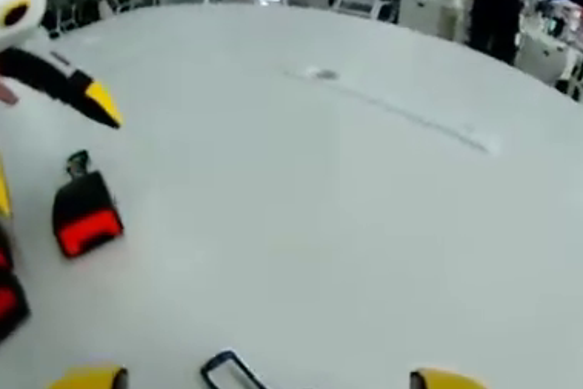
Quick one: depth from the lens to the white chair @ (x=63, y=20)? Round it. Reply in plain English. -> Roughly 3.98 m.
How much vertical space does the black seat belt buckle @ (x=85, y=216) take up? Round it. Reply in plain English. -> It stands 0.03 m high.
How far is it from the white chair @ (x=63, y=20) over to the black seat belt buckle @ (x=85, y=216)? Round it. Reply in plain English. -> I'd say 6.14 m.
